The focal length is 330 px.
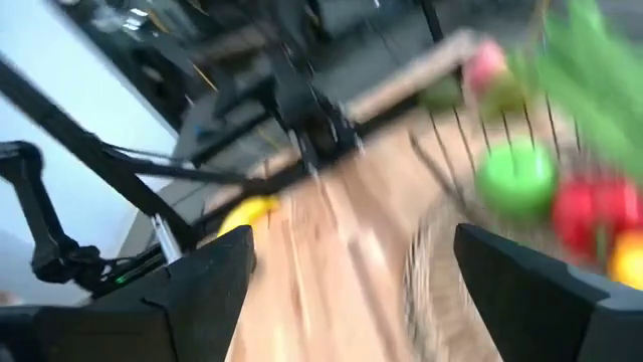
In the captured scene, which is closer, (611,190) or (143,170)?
(611,190)

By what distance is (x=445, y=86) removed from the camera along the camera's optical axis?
56.8 centimetres

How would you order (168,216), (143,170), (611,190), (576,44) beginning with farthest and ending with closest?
(168,216) > (143,170) > (576,44) > (611,190)

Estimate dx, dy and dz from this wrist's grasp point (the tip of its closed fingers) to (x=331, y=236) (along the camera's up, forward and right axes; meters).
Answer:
(-0.069, 0.406, -0.007)

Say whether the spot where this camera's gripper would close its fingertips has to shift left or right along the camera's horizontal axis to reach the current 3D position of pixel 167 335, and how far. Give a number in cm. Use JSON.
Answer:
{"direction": "left", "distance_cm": 4.0}

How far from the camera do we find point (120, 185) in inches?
23.56

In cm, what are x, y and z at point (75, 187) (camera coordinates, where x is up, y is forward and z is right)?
(-5.5, 280.6, -220.7)

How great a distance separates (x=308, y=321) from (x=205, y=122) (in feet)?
2.84

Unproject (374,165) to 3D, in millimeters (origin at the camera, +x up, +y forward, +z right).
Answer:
(29, 592, 83)

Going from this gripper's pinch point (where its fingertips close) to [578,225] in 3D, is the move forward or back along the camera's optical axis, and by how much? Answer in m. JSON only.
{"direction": "forward", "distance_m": 0.188}

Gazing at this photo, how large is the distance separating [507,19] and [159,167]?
3.09 meters

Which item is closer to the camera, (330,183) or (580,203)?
(580,203)

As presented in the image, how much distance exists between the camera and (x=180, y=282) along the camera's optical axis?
2.58 inches

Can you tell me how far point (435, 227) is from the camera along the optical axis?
424 mm

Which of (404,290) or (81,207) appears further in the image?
(81,207)

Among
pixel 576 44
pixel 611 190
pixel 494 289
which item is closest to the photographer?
pixel 494 289

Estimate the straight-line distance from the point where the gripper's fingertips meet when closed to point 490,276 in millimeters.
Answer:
41

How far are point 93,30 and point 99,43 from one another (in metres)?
0.12

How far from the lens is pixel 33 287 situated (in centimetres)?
252.1

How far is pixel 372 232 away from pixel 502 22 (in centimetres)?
298.1

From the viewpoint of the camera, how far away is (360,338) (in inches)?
14.57

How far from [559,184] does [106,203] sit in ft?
11.79

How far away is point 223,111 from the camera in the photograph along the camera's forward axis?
1.08 m

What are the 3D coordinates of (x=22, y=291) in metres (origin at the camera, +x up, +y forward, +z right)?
(-0.846, 2.483, -2.361)

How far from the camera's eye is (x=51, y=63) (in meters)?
2.71

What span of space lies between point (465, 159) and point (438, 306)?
23.3 centimetres

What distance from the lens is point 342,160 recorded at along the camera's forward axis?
0.66 m
